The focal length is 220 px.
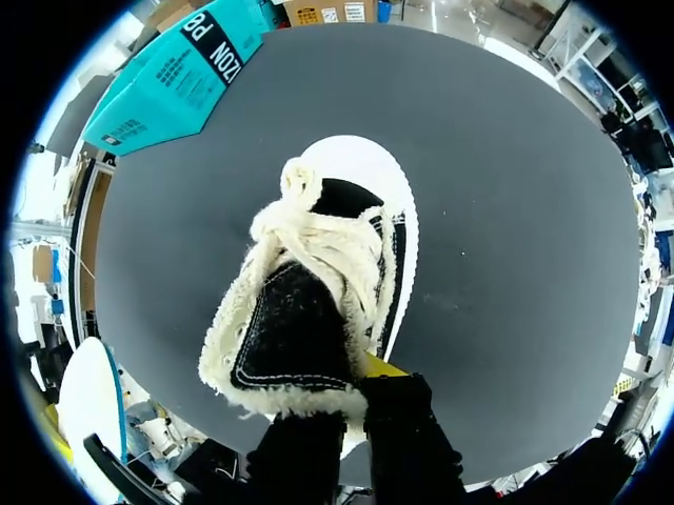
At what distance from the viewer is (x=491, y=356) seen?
17.6cm

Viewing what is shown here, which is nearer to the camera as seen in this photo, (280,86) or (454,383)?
(454,383)

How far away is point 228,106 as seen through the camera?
0.208 meters

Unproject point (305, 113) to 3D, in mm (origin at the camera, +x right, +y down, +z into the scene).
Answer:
(-51, -172, 198)

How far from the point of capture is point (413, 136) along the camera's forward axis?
188 mm

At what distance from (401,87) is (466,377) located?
323 millimetres

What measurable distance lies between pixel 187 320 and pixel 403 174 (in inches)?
11.13

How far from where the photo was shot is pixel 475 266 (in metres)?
0.181

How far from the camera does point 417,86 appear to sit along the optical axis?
18.9cm

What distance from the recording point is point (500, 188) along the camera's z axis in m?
0.180

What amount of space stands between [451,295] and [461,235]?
5.5 centimetres

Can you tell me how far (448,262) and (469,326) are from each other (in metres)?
0.064

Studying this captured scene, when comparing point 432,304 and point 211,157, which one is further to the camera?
point 211,157

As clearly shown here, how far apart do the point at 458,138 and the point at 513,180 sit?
0.246 ft

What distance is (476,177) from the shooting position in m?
0.182

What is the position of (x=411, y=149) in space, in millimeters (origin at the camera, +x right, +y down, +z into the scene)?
(58, -115, 188)

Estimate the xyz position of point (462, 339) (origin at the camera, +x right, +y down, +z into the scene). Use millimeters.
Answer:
(103, 66, 180)

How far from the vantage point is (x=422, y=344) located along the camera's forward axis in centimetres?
18.3

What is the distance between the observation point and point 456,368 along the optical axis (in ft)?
0.588

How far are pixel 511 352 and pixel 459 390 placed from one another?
0.068m
